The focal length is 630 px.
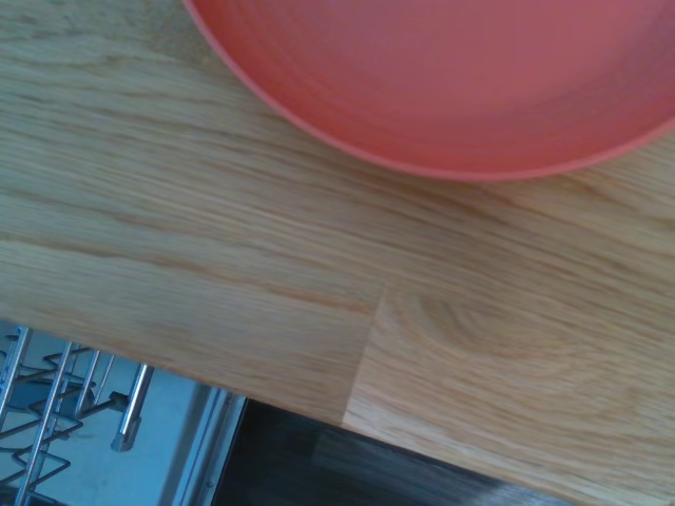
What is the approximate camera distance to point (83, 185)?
0.27 metres

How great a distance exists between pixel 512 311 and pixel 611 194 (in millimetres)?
64

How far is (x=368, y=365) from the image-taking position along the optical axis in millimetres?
262

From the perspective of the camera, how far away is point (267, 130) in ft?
0.88

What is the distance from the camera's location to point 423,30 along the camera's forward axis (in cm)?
25.5

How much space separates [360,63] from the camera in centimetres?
25.3

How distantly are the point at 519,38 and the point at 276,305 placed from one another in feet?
0.48

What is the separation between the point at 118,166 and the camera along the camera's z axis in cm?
26.6

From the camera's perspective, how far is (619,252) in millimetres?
264

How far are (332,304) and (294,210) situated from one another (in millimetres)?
43

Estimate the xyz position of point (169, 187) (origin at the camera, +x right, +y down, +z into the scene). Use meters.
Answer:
(-0.074, -0.029, 0.266)

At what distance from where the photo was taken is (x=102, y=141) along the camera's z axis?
267mm

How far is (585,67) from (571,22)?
19 mm

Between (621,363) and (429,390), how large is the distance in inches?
3.13

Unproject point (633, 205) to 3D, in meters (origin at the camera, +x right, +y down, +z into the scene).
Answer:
(0.119, -0.021, 0.264)

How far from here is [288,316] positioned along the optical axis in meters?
0.26

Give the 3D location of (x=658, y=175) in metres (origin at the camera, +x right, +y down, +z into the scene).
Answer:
(0.129, -0.034, 0.264)

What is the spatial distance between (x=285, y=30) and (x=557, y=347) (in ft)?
0.55
